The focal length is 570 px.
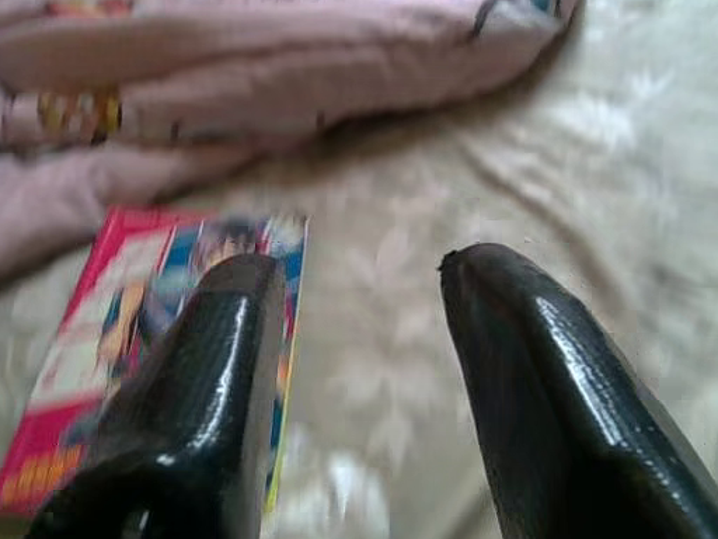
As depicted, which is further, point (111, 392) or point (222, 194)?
point (222, 194)

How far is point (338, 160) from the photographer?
1.570ft

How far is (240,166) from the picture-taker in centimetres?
46.3

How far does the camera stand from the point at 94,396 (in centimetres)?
32.0

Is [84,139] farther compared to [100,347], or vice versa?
[84,139]

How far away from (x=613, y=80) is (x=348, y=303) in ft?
1.280

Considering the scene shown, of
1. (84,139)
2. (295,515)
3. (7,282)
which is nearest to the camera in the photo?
(295,515)

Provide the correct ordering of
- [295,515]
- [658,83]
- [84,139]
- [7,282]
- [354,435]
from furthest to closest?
[658,83], [84,139], [7,282], [354,435], [295,515]

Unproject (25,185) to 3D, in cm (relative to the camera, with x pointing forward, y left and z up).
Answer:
(40.0, 24.5, 6.1)

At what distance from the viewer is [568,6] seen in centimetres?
57.3

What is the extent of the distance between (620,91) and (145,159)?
0.455 meters

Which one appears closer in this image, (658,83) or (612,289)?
(612,289)

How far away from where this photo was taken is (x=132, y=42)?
0.436 m

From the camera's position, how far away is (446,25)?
48.1 centimetres

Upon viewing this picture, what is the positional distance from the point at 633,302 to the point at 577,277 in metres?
0.040

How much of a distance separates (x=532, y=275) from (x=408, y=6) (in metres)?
0.456

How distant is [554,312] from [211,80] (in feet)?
1.364

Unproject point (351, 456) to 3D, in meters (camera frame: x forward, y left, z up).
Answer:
(0.311, 0.005, -0.104)

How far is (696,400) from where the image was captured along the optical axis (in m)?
0.349

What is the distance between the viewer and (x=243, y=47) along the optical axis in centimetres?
43.2

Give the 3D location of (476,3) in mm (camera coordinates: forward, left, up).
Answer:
(498, -104, 238)

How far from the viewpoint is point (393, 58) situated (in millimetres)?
464

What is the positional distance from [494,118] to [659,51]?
23.9cm
